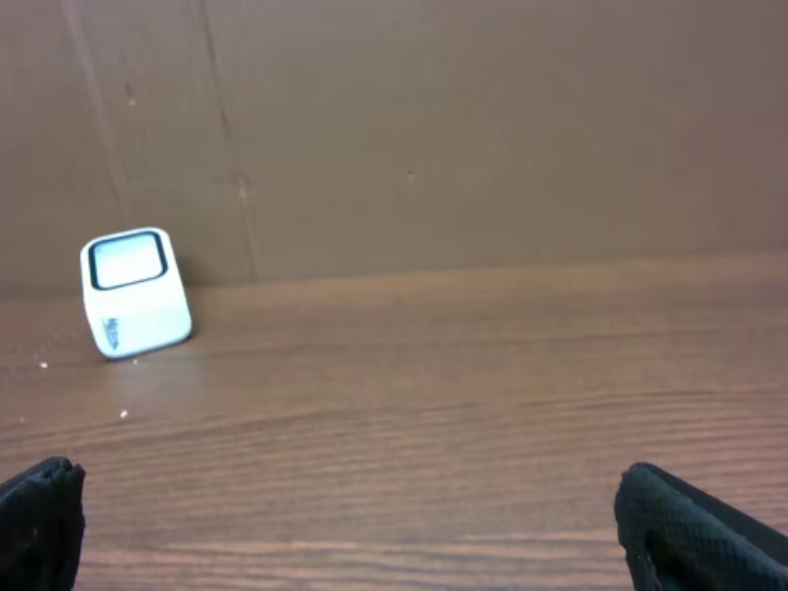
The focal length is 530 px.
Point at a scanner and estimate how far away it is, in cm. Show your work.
Location: (135, 291)
Edge pixels: (85, 305), (181, 278)
Apparent span = sqrt((181 - 85)^2 + (305 - 278)^2) = 100 px
Actual span ≈ 8.9 cm
Depth = focal length * actual span / apparent span = 530 * 8.9 / 100 = 47.2 cm
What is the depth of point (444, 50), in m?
0.524
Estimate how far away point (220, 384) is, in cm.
45.4
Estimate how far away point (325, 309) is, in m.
0.563
